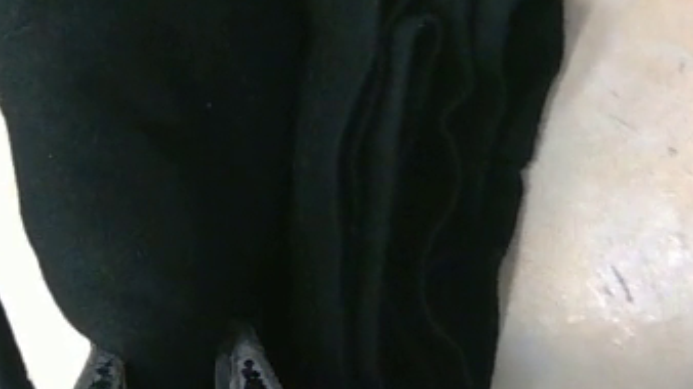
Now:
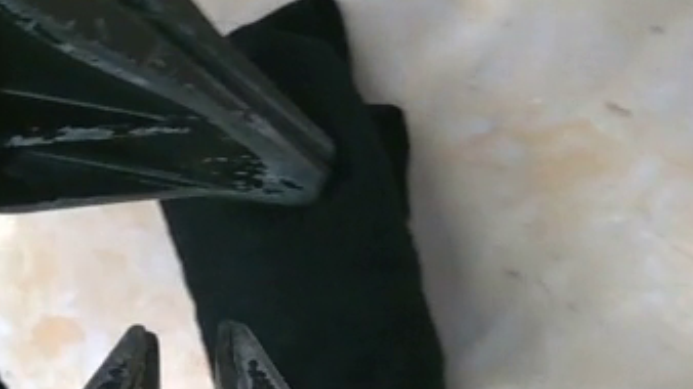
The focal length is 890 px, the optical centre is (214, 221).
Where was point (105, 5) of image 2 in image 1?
out of view
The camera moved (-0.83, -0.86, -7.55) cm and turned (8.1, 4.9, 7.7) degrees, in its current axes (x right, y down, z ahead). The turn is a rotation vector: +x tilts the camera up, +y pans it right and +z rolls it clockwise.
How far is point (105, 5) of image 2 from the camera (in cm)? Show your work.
Match in image 1: out of view, so can't triangulate
Depth ~ 15.8 cm
